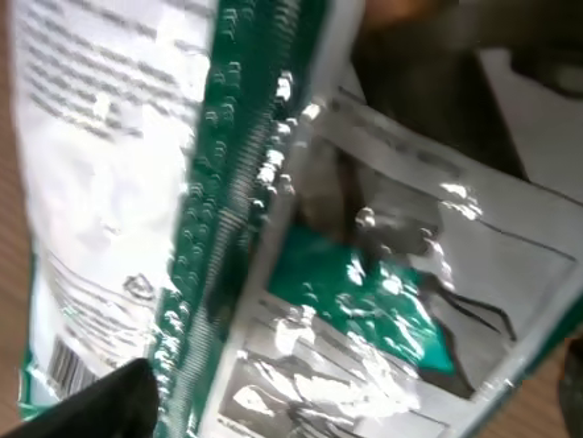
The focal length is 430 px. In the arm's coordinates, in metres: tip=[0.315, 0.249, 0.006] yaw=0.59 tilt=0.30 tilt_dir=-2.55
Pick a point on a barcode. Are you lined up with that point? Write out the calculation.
Barcode: at (70, 375)
Where the gripper would land: (356, 374)
Offset right in the image ≈ -0.092 m
Offset up in the image ≈ -0.025 m
Image right, in the arm's axes = (cos(yaw), sin(yaw)) = (cos(0.59), sin(0.59)) = (0.831, 0.556)
Image up, in the arm's axes = (-sin(yaw), cos(yaw)) = (-0.556, 0.831)
Move = offset right × image right + offset up × image up = -0.092 × (0.831, 0.556) + (-0.025) × (-0.556, 0.831) = (-0.063, -0.072) m
Target = tip + move = (0.315, 0.249) + (-0.063, -0.072) = (0.252, 0.177) m
Length of the move = √((-0.063)² + (-0.072)²) = 0.096 m
Lined up (within 0.02 m)? 0.096 ≥ 0.02, so no
